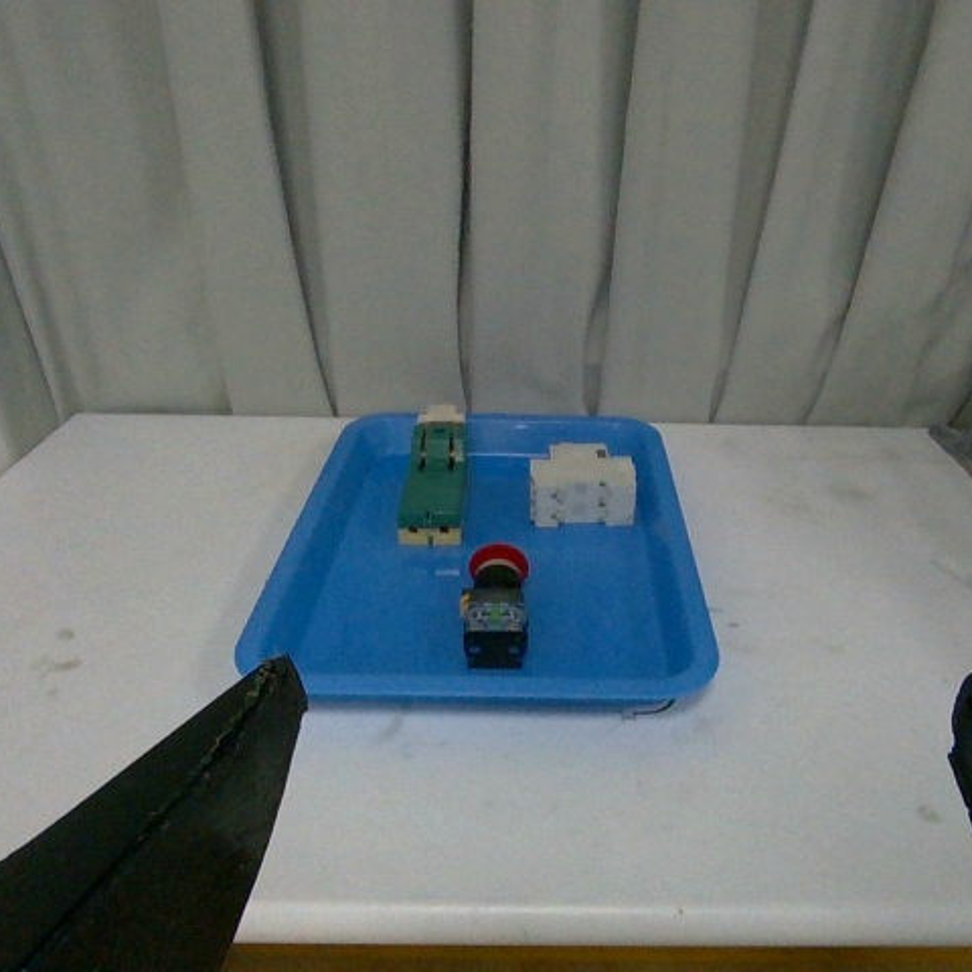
side shift to align with the blue tray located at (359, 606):
12 centimetres to the left
gripper advance to level with the blue tray:
33 centimetres
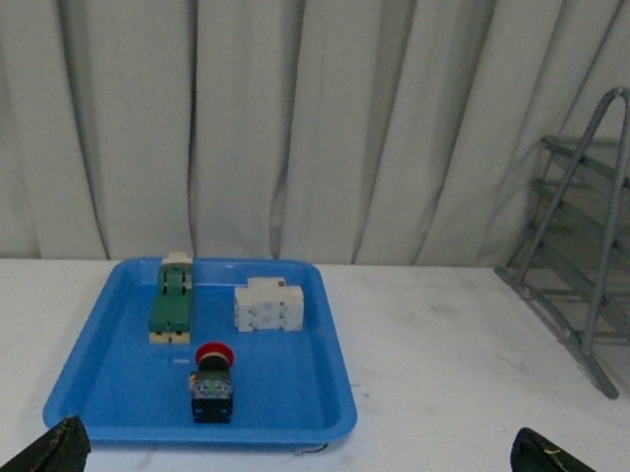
side shift to align with the blue tray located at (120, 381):
13 centimetres to the left
gripper advance to level with the blue tray:
34 centimetres
